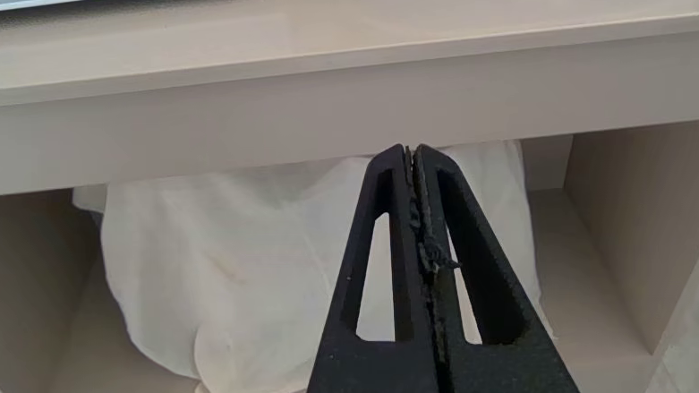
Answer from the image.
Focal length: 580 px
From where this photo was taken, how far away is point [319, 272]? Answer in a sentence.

The camera sees point [319, 272] at a depth of 702 millimetres.

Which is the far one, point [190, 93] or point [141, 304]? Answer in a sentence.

Of point [190, 93] and point [141, 304], the one with the larger depth is point [141, 304].

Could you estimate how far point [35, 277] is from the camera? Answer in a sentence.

In camera coordinates, point [35, 277] has a depth of 793 millimetres.

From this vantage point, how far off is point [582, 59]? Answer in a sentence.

Point [582, 59] appears at a camera distance of 438 millimetres.

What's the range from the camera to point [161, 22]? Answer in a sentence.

The estimated depth of point [161, 22] from the camera is 474 millimetres.

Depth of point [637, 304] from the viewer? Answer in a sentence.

The depth of point [637, 304] is 775 millimetres.

